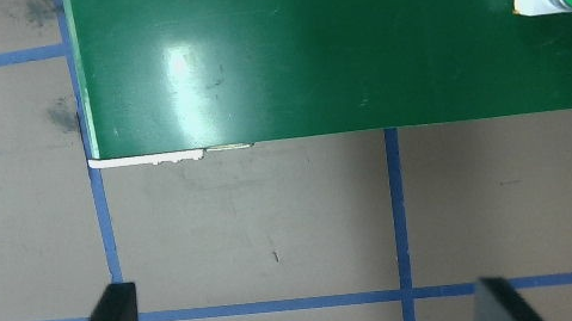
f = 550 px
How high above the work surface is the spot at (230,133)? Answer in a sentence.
Its height is 6.8 centimeters.

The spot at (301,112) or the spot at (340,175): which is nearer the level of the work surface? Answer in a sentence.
It's the spot at (340,175).

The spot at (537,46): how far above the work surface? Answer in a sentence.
It's 6.6 centimeters up.

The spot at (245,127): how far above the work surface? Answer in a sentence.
It's 6.8 centimeters up.

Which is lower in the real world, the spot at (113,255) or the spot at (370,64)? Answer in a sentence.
It's the spot at (113,255).

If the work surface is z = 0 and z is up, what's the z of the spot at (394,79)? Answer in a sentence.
It's 6.7 centimeters up.

